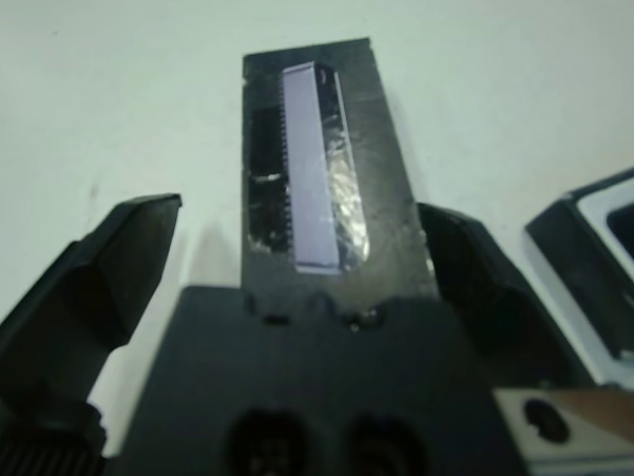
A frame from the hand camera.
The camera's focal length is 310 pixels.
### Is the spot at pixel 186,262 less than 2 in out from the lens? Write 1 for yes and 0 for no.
0

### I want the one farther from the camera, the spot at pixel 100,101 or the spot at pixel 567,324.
The spot at pixel 100,101

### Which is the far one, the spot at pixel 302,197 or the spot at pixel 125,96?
The spot at pixel 125,96

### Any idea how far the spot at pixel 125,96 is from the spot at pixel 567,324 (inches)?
Around 8.9 in

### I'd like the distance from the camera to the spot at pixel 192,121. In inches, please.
Around 6.1 in

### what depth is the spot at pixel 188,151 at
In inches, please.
Around 5.8 in

